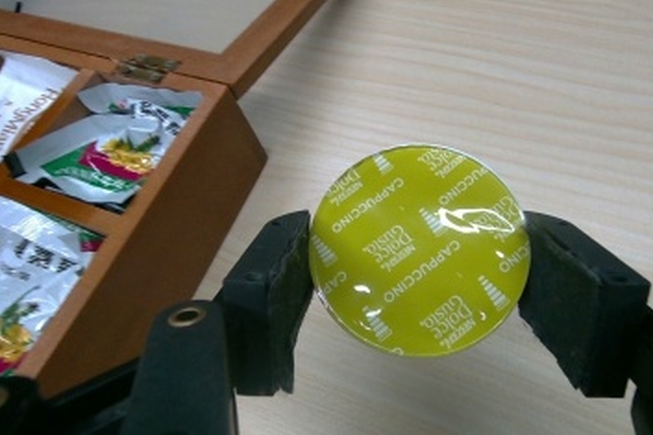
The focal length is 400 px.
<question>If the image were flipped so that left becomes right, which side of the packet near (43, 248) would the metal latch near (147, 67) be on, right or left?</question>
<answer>left</answer>
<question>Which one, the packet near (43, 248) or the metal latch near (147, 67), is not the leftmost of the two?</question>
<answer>the metal latch</answer>
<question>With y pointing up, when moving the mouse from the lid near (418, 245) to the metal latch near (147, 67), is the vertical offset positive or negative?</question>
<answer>positive</answer>
